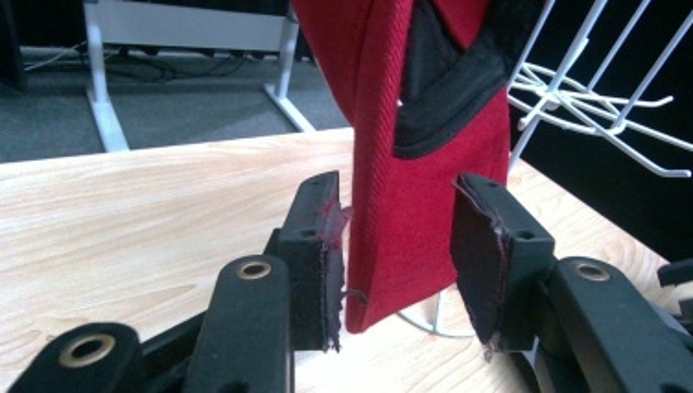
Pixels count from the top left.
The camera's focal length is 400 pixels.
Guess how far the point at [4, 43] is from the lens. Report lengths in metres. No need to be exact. around 1.2 metres
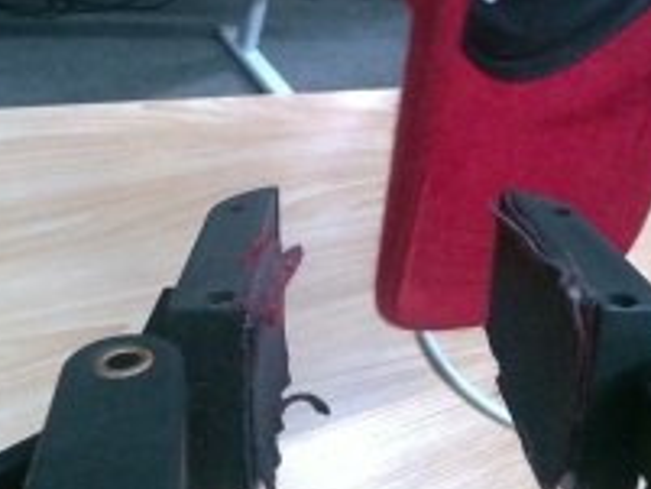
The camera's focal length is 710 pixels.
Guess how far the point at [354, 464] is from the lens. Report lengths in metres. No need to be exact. around 0.3 metres
